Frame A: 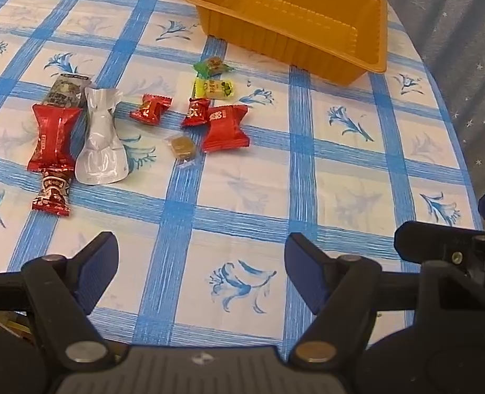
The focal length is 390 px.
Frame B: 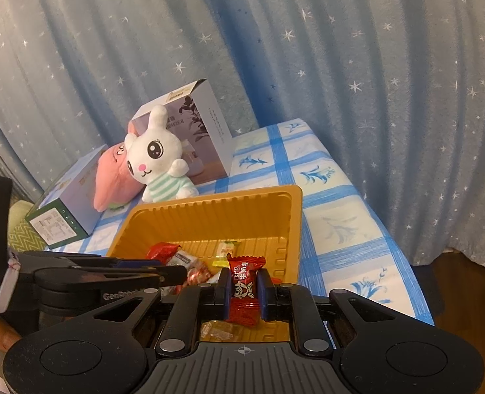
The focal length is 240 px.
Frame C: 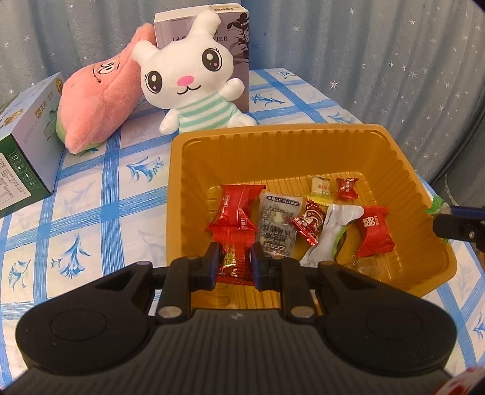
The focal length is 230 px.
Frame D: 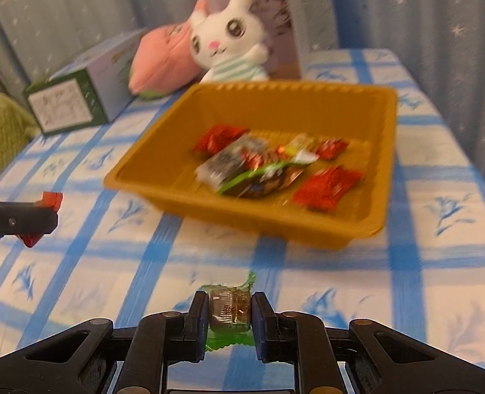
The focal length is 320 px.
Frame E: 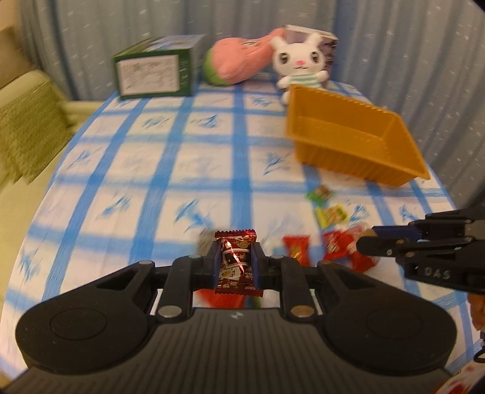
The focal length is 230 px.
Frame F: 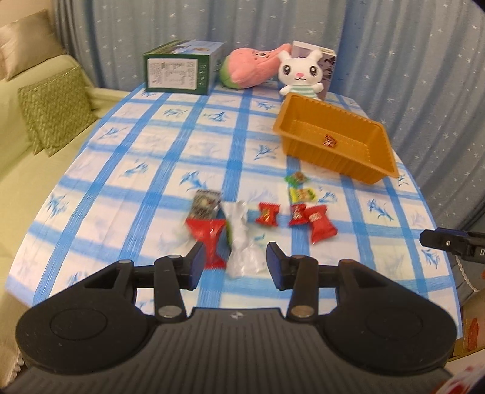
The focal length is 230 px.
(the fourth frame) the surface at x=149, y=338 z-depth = 76 millimeters.
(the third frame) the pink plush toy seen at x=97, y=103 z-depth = 268 millimeters.
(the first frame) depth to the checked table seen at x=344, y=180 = 414 millimeters.
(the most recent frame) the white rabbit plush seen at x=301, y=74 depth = 533 millimeters.
